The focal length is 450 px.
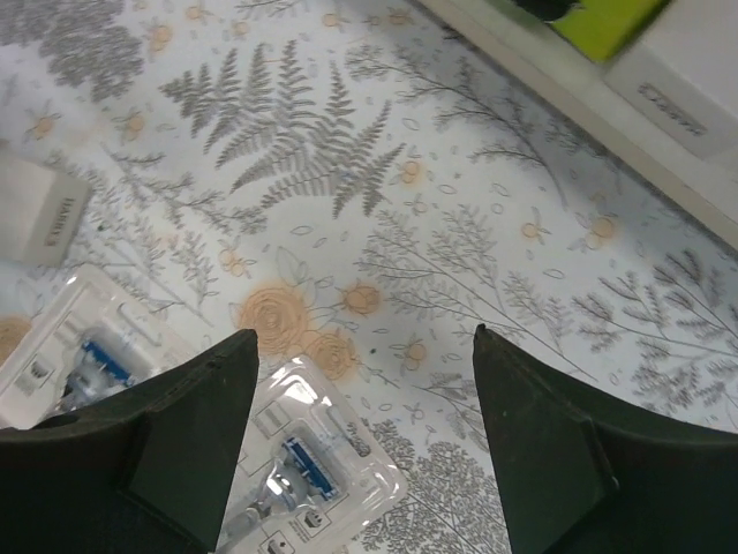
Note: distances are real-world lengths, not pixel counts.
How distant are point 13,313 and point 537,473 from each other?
32.8cm

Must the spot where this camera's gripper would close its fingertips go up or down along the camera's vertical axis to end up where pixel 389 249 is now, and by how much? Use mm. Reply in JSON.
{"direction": "up", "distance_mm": 38}

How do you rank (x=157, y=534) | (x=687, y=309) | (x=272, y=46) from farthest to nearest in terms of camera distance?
(x=272, y=46)
(x=687, y=309)
(x=157, y=534)

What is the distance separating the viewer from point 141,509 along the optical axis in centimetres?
7.4

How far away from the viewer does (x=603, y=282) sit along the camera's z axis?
10.27 inches

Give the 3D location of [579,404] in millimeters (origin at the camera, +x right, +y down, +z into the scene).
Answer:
(40, 23, 85)

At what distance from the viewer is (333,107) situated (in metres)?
0.28

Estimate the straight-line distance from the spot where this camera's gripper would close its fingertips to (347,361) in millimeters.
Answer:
125

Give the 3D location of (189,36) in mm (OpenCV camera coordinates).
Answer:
(-114, -156, 285)

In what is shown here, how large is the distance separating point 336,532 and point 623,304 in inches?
8.44

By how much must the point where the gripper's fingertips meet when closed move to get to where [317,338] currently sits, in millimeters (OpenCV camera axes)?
(-30, 15, 123)

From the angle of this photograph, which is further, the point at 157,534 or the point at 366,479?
the point at 366,479

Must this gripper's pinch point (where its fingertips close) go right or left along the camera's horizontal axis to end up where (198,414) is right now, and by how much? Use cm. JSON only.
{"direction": "left", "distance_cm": 3.6}

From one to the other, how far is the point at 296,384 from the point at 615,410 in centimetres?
21.2

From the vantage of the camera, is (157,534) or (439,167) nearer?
(157,534)

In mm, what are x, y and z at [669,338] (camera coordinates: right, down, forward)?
(172, 32, 257)

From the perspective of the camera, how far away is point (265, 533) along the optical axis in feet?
0.88

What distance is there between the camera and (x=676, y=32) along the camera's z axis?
0.17 metres

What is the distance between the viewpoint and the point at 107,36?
0.29m

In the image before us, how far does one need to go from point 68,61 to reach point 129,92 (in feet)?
0.16

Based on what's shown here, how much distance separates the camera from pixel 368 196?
273mm

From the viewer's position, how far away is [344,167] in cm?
27.4

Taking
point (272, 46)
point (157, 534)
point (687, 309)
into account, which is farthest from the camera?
point (272, 46)

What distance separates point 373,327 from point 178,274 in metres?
0.12

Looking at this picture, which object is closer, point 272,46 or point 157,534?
point 157,534

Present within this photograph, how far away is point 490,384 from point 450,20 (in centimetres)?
18.1

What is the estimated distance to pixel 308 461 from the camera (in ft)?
0.85
